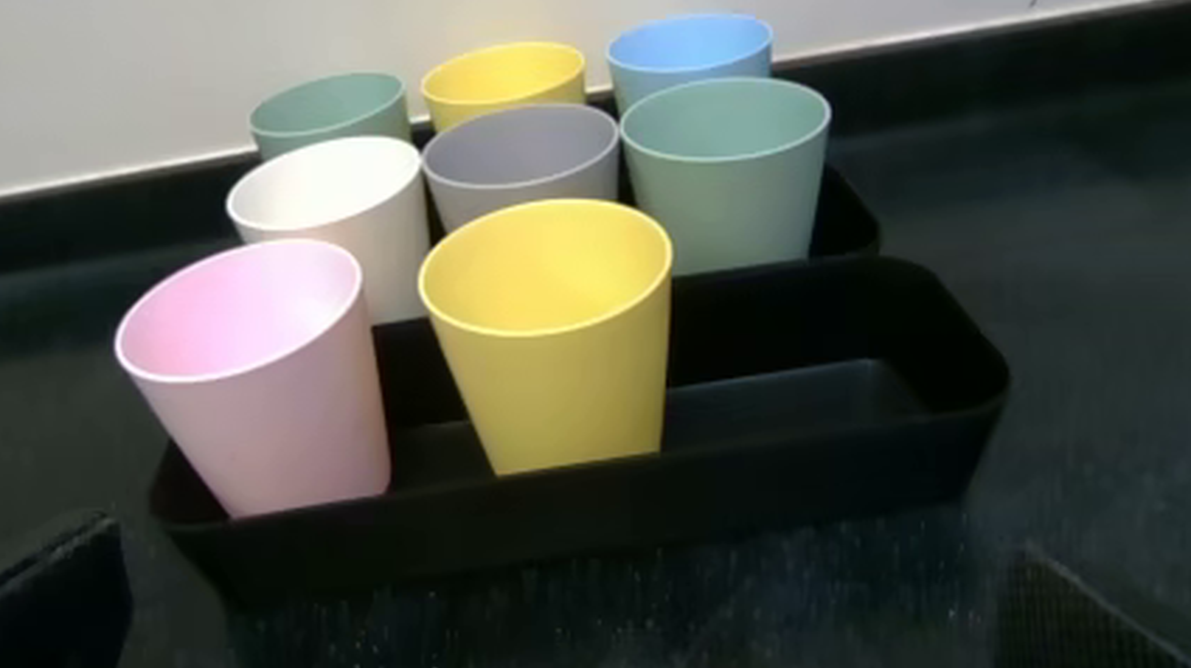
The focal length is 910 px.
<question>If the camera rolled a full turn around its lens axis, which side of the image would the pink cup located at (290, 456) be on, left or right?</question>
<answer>left</answer>
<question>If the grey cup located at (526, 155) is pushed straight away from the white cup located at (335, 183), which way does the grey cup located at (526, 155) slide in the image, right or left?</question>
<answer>right</answer>
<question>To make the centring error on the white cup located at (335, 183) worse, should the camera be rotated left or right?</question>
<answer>right</answer>
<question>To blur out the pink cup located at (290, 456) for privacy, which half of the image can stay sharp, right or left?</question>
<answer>right</answer>
